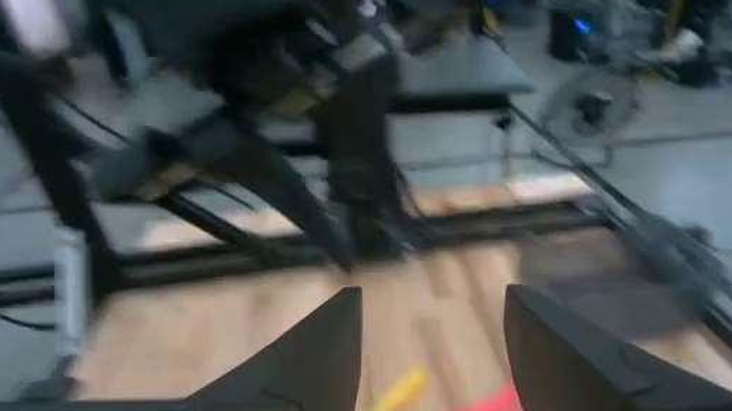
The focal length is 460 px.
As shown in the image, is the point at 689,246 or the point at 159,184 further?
the point at 689,246

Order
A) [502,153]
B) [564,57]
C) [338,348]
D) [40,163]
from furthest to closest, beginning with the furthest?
[564,57] > [502,153] > [40,163] > [338,348]

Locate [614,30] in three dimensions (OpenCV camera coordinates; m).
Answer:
(2.569, -1.805, 4.668)

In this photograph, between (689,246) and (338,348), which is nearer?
(338,348)

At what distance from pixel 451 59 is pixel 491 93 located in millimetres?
234

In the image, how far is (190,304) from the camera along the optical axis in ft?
2.013

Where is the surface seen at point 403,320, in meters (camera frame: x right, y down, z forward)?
(0.046, 0.139, 0.552)

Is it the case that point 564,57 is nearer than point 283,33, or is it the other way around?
point 283,33

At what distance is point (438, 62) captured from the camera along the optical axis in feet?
3.447

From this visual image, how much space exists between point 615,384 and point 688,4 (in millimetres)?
5023

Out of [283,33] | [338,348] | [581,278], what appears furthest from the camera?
[581,278]

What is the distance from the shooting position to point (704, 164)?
8.661ft

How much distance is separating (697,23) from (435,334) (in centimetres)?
477.3

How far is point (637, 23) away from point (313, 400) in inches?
220.82

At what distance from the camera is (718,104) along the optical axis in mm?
3452

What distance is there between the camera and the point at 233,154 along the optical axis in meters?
0.202

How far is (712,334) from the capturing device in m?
0.483

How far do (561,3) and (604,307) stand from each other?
5.384m

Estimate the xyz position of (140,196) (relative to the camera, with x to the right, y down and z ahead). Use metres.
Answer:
(-0.098, -0.004, 0.207)

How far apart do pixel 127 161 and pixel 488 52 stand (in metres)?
1.036

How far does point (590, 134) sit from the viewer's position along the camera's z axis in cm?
271.5

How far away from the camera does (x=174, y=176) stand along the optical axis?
0.724ft

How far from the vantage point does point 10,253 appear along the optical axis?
2345 mm
